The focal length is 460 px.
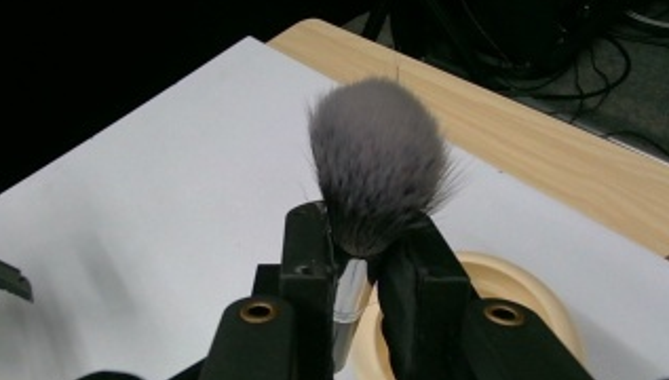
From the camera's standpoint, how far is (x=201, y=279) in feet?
1.249

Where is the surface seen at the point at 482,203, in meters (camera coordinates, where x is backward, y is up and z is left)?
(-0.374, -0.011, -0.117)

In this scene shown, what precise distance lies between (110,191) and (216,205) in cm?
13.7

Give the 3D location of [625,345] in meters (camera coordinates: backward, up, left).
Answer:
(-0.283, -0.094, -0.175)

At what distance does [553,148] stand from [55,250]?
484 mm

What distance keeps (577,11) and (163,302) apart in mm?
1456

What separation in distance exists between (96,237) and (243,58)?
29.1 centimetres

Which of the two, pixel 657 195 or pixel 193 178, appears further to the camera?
pixel 193 178

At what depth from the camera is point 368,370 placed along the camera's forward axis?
20.7 centimetres

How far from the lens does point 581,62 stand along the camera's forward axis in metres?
1.453

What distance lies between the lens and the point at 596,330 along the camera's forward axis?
0.960ft

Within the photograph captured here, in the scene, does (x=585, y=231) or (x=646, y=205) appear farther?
(x=646, y=205)

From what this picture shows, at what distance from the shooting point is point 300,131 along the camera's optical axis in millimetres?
477

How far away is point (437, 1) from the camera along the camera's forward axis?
137.7 centimetres

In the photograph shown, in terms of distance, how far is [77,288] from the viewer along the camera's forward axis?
40.3cm

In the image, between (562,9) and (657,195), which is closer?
(657,195)

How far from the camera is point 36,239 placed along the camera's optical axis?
0.455 m
